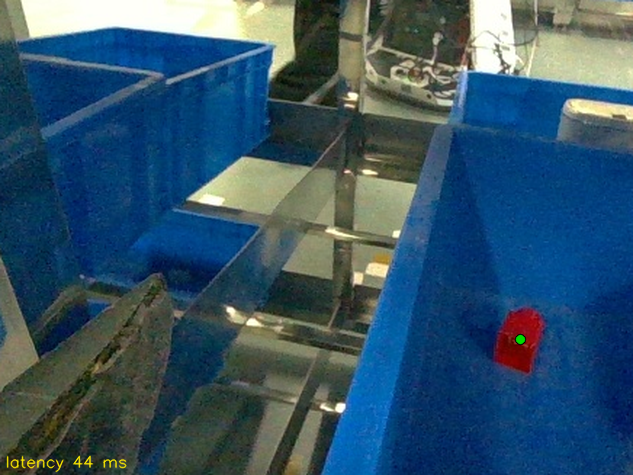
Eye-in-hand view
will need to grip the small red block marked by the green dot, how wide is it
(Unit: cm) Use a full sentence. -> Edge to edge, the small red block marked by the green dot spans 3.4 cm.
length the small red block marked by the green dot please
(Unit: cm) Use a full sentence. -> In real life, the small red block marked by the green dot is about 5.7 cm long.
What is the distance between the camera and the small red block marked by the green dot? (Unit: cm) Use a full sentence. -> The image puts the small red block marked by the green dot at a depth of 48.2 cm.
